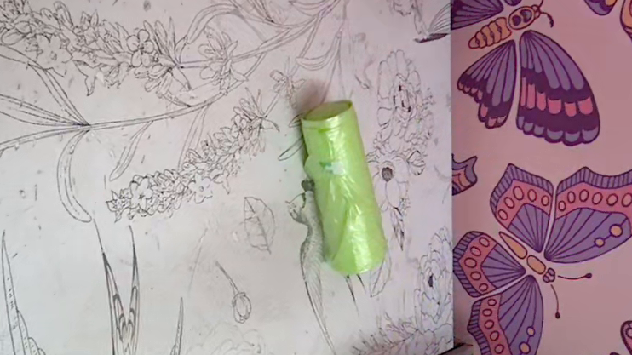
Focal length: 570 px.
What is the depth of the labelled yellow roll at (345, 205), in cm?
46.1
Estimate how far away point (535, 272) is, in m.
0.714
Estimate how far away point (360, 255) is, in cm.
48.7
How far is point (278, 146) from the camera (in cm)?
46.2
